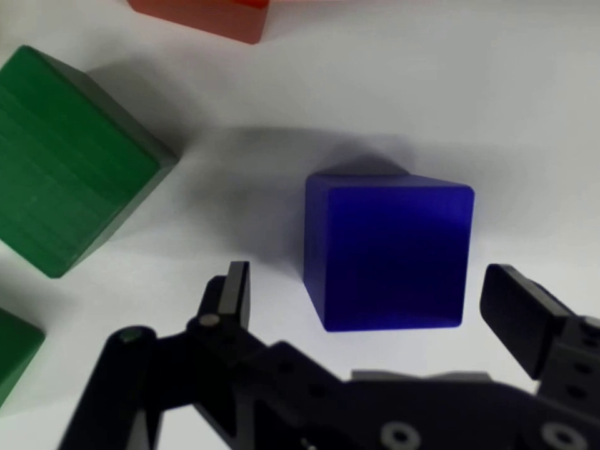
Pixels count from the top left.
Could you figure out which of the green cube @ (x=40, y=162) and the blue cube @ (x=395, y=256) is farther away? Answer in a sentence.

That's the blue cube.

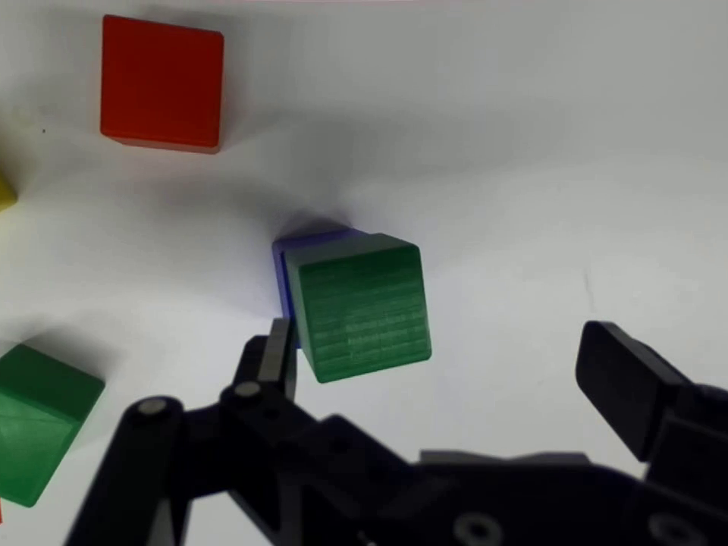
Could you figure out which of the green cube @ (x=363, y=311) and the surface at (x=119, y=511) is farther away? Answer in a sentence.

That's the green cube @ (x=363, y=311).

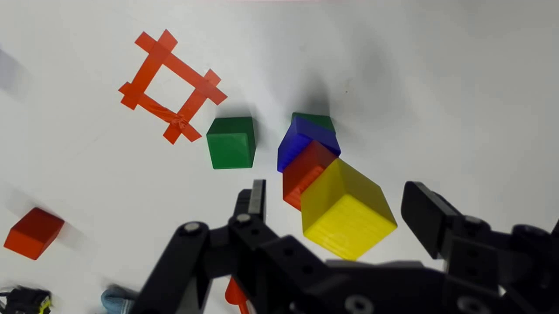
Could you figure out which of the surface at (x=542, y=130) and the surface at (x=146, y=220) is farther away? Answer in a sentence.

That's the surface at (x=146, y=220).

